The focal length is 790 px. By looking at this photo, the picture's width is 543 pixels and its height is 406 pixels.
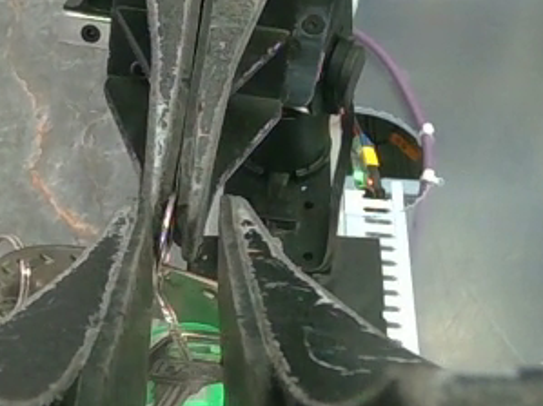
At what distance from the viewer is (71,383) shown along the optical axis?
68 millimetres

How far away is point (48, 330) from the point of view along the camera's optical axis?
0.283ft

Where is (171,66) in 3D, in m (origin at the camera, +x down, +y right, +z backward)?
(-0.030, -0.022, -0.167)

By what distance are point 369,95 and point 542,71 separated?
14.0cm

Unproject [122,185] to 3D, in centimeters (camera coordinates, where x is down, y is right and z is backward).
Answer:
(-1.2, -10.1, -52.5)

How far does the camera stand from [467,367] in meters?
0.457

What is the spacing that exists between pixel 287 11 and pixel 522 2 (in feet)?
1.734

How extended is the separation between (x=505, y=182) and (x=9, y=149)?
34.1cm

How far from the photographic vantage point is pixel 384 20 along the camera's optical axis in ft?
2.148

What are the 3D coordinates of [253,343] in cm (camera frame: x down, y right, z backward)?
(1.5, -0.2, -8.6)

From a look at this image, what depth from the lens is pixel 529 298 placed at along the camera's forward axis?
48.8 centimetres

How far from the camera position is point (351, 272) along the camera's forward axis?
1.603 ft

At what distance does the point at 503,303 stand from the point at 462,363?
0.051 meters

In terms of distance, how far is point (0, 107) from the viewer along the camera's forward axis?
0.563 metres

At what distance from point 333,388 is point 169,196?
9.7 cm

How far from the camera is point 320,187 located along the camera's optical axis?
519 millimetres

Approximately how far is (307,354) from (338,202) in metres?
0.415

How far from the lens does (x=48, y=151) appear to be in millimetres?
540
